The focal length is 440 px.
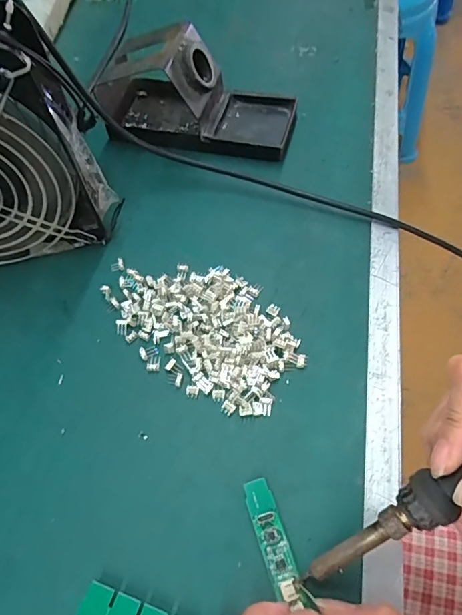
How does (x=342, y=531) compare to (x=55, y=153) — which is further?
(x=55, y=153)

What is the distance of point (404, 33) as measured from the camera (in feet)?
4.162

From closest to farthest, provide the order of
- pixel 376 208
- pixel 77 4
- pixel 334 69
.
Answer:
pixel 376 208, pixel 334 69, pixel 77 4

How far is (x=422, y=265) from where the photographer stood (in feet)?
4.079

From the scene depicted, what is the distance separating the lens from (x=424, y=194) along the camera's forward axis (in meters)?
1.408

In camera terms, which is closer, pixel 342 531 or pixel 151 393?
pixel 342 531

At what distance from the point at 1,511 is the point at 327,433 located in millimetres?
186

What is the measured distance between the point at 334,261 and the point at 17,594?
26.9 centimetres

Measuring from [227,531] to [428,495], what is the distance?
10.3 cm

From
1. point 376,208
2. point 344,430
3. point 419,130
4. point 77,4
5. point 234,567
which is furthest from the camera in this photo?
point 419,130

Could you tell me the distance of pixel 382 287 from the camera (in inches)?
11.63

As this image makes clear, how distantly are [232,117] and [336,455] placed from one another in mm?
303

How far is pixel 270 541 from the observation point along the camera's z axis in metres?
0.220

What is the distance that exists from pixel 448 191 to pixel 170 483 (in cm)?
145.6

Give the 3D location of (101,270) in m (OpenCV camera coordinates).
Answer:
(-0.095, -0.027, 0.322)

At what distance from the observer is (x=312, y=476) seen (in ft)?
0.788

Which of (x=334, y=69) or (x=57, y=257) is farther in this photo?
(x=334, y=69)

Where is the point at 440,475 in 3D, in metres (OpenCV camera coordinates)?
(0.086, 0.069, 0.180)

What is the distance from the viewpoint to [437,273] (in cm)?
124.1

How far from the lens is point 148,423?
262 mm

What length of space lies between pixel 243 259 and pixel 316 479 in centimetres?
15.4

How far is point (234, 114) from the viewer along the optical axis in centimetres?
40.0

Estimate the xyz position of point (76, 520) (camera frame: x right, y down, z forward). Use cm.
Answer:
(-8.4, 11.5, 23.7)
